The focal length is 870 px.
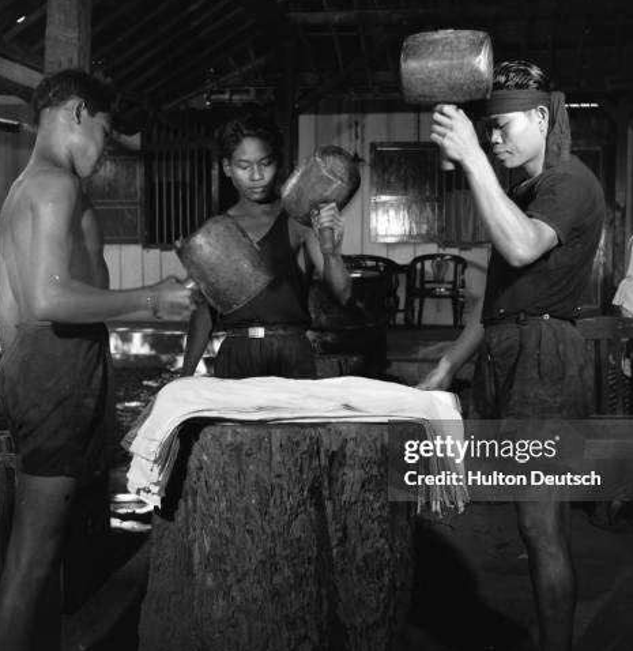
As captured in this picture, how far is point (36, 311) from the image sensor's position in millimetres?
2852

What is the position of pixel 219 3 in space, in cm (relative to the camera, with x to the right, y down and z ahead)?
(-86, -287, 773)

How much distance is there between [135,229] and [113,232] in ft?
0.93

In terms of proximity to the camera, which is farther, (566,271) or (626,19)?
(626,19)

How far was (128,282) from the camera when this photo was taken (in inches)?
455

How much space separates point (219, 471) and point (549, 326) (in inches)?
48.2

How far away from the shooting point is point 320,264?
12.4 feet

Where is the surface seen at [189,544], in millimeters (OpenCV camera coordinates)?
(-425, 734, 2921)

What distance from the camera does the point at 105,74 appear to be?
8218mm

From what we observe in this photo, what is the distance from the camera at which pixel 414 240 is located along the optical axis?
35.5ft

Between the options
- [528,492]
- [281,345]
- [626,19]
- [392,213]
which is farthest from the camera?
[392,213]

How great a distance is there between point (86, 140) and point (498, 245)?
4.82 ft

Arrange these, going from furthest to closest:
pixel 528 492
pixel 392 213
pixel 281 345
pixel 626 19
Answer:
pixel 392 213 → pixel 626 19 → pixel 281 345 → pixel 528 492

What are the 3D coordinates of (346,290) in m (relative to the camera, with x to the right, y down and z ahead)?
(0.13, -0.15, 3.83)

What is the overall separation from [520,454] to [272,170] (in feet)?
5.07

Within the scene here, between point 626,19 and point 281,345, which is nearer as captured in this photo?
point 281,345

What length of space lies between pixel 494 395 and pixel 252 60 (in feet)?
23.9

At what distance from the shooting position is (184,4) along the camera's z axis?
24.9 feet

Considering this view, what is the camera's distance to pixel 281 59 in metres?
8.97

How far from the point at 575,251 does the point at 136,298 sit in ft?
4.91

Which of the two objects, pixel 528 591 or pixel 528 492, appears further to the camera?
pixel 528 591

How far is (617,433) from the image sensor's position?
4.57 m

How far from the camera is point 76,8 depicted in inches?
182
